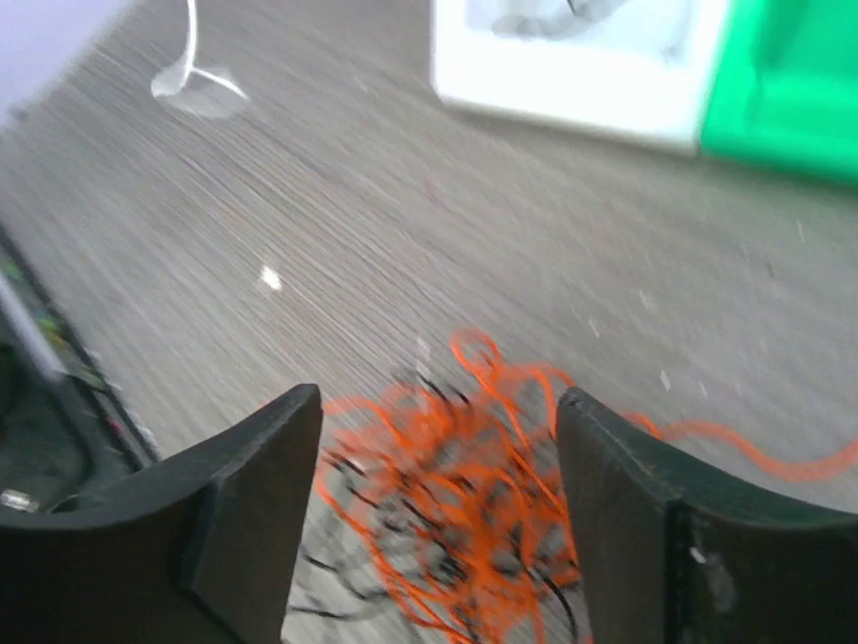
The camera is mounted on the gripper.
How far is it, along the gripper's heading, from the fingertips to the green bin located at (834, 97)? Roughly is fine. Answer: Around 0.10 metres
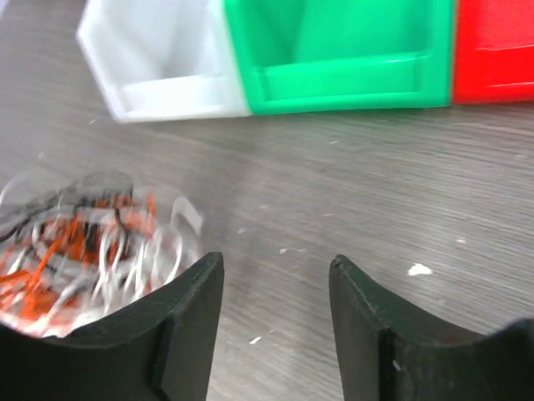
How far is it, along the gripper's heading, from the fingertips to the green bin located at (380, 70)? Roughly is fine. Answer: Around 0.11 metres
